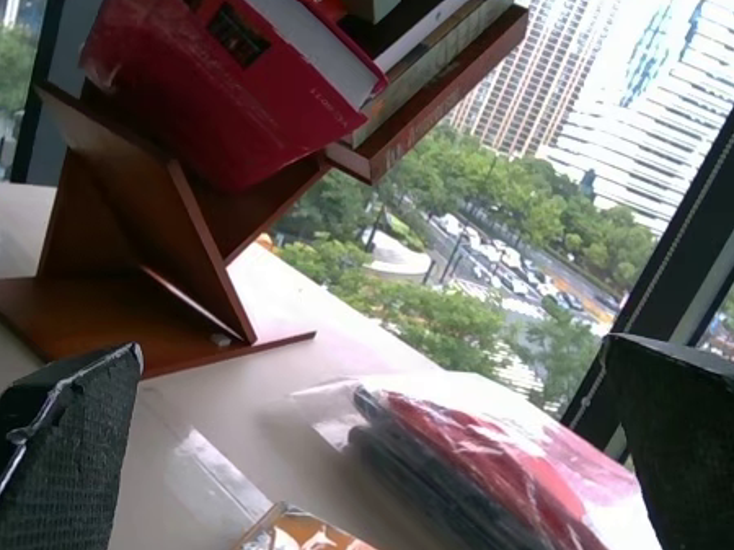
The spot at pixel column 392, row 539 to the spot at pixel column 88, row 369, how far?
Options: 164 millimeters | 344 millimeters
344 millimeters
From where this photo was taken, how far away is the spot at pixel column 325, row 69?
Options: 295 millimeters | 581 millimeters
295 millimeters
Need depth of the spot at pixel column 680, row 443 from the camera.
Options: 84 millimeters | 175 millimeters | 366 millimeters
84 millimeters
In three-dimensional space, how far apart are the spot at pixel column 252, row 20 and the spot at pixel column 680, row 443?
Options: 452 millimeters | 263 millimeters
263 millimeters
Can you measure the spot at pixel column 325, row 69 to the spot at pixel column 410, row 90?
Options: 65 millimeters | 118 millimeters
118 millimeters
From this vantage point, how far off is the spot at pixel column 186, row 415?
Options: 428 millimeters | 97 millimeters | 204 millimeters | 46 millimeters
428 millimeters
